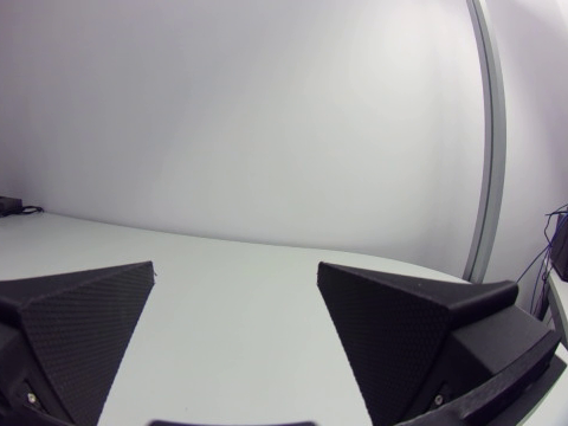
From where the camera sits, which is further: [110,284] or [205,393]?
[205,393]

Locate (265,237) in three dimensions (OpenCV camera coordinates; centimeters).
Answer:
(-5.6, 7.5, 82.9)

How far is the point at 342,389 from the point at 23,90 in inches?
59.24

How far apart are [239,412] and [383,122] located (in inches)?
31.32

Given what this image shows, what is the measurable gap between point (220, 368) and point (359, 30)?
3.019ft

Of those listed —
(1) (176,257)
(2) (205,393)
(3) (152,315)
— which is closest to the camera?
(2) (205,393)

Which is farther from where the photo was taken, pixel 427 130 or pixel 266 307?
pixel 427 130

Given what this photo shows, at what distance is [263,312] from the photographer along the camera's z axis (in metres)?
0.439

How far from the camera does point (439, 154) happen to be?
0.774 m

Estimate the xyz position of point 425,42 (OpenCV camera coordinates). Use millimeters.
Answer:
(512, -558, 689)

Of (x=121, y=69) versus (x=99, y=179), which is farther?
(x=99, y=179)

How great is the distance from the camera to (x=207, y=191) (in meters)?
0.795

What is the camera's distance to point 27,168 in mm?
765

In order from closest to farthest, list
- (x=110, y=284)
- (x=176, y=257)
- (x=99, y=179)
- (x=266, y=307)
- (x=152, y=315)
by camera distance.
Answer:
(x=110, y=284) < (x=152, y=315) < (x=266, y=307) < (x=176, y=257) < (x=99, y=179)

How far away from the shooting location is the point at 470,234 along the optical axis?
83.7cm

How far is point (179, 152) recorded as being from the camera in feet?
2.518

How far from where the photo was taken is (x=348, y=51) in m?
0.705

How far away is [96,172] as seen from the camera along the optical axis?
0.776 meters

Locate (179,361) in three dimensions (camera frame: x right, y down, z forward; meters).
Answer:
(-0.125, 0.192, 0.287)

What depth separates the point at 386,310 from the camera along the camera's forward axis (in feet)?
0.244

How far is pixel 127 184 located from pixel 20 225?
458mm

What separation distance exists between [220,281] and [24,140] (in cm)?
111.2

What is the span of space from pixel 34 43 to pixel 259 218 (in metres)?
1.310
